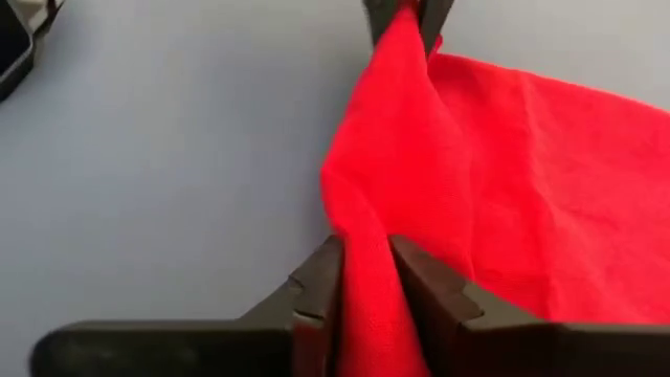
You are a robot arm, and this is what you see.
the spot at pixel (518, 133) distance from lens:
16 cm
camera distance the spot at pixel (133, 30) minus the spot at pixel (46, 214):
7 cm
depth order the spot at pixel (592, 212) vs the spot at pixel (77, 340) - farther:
The spot at pixel (592, 212)
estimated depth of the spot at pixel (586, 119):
17 cm
